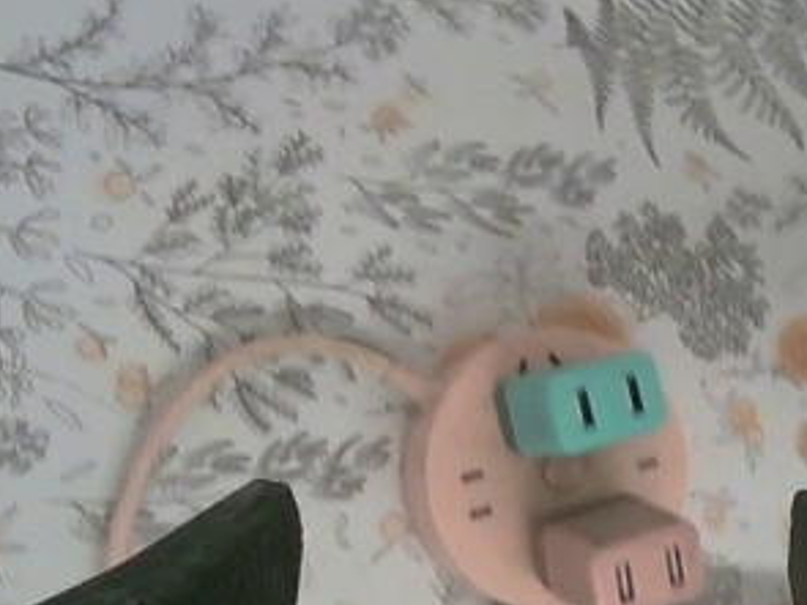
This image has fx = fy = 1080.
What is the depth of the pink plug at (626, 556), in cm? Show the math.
Physical size ~ 5.2 cm
Edges: (544, 577), (698, 539)
Size in pixels = sqrt((698 - 544)**2 + (577 - 539)**2) = 159 px
Distance = focal length * physical size / size in pixels = 1080 * 5.2 / 159 = 35.3 cm
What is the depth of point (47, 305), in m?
0.345
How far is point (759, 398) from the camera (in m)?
0.446
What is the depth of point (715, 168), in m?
0.445
